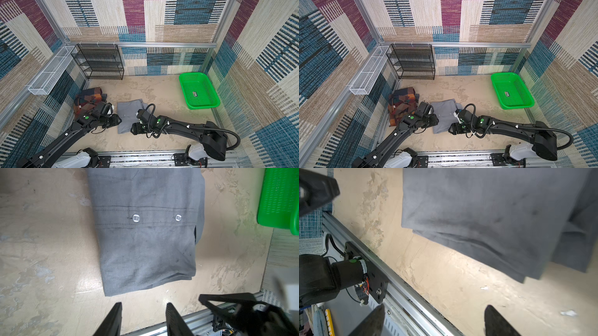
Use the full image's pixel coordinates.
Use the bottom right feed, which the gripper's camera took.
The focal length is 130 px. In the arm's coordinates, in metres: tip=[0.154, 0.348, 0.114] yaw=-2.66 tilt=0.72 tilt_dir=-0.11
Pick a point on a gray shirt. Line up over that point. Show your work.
Gray shirt: at (492, 195)
Going straight down, the gripper lands at: (477, 273)
Offset right in the image ≈ 0.023 m
Offset up in the image ≈ 0.087 m
Image right, in the arm's axes = (cos(yaw), sin(yaw)) = (cos(-2.66), sin(-2.66)) = (-0.886, -0.463)
Image up, in the arm's axes = (-sin(yaw), cos(yaw)) = (0.463, -0.886)
Move = offset right · image right + offset up · image up = 0.023 · (-0.886, -0.463) + 0.087 · (0.463, -0.886) = (0.020, -0.088) m
Goal = tip + move = (0.154, 0.348) + (0.020, -0.088) = (0.174, 0.260) m
Length of the move = √(0.020² + (-0.088)²) = 0.090 m
Lined up before the move (within 0.02 m)? 0.090 ≥ 0.02, so no
